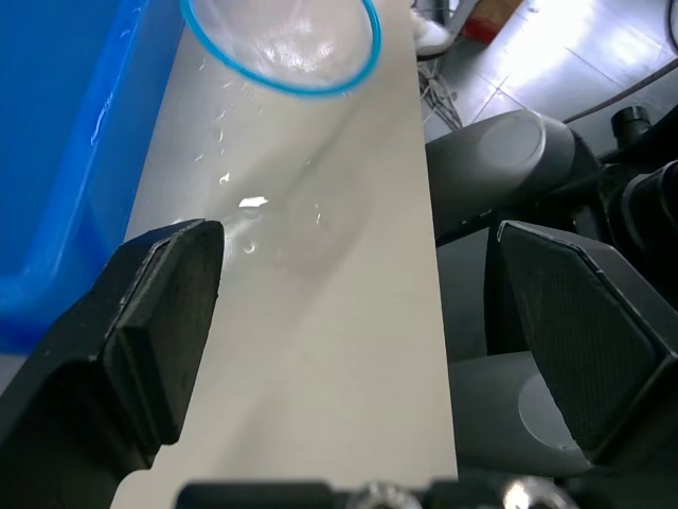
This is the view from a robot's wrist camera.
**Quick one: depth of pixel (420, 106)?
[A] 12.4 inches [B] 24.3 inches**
A

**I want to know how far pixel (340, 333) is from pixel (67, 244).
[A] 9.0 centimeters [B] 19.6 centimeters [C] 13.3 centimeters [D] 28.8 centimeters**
C

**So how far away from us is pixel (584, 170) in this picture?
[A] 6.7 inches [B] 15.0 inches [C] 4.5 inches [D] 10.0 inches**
B

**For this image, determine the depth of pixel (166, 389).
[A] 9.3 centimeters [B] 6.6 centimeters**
B

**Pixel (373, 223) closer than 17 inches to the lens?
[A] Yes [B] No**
A

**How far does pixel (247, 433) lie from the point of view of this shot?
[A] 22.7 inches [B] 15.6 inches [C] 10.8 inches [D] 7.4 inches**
D

